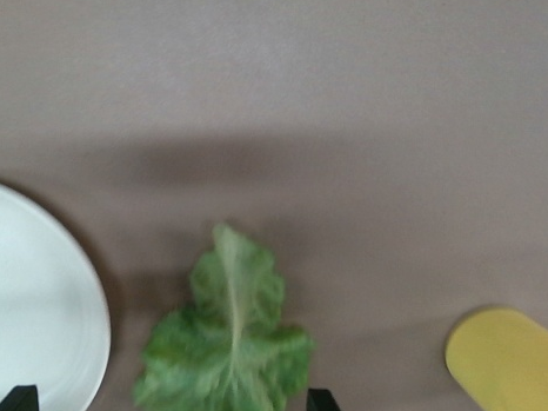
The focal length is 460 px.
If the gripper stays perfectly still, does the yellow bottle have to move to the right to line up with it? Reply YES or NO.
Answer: NO
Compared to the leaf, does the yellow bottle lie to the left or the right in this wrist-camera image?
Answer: right
